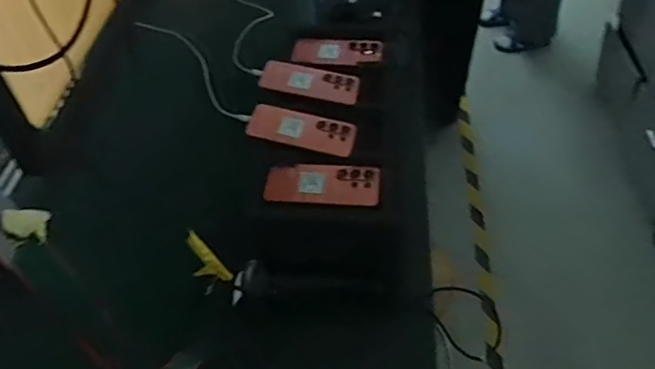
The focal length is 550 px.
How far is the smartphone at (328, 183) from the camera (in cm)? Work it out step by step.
Opposite edges: (265, 182), (379, 187)
True size parallel to the image plane ≈ 17.3 cm
Size in pixels = √((379 - 265)² + (187 - 182)²) = 114 px
Depth = focal length × true size / size in pixels = 550 × 17.3 / 114 = 83.5 cm
